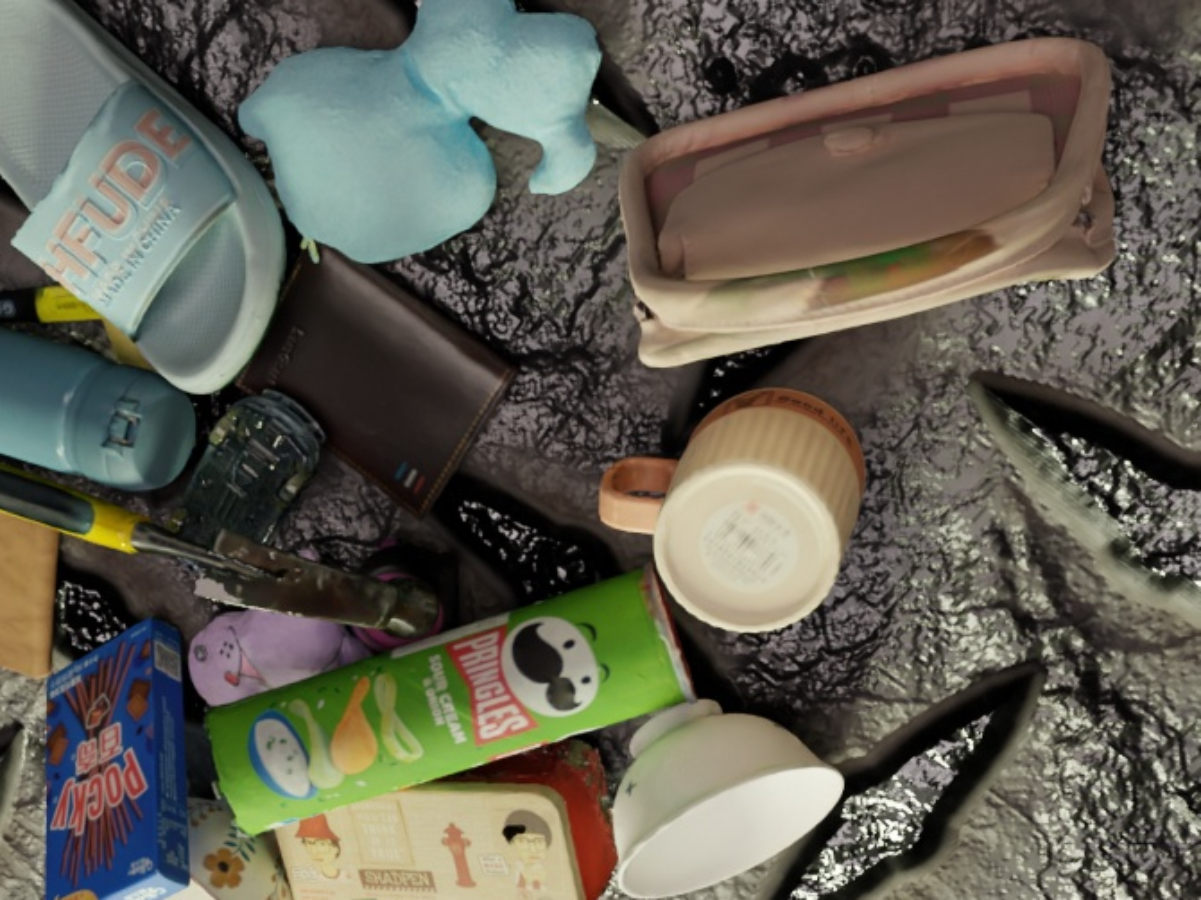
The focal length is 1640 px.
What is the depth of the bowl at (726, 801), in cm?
80.5
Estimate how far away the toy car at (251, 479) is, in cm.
84.8
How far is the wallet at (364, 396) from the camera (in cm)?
81.3
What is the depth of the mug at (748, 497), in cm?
73.3
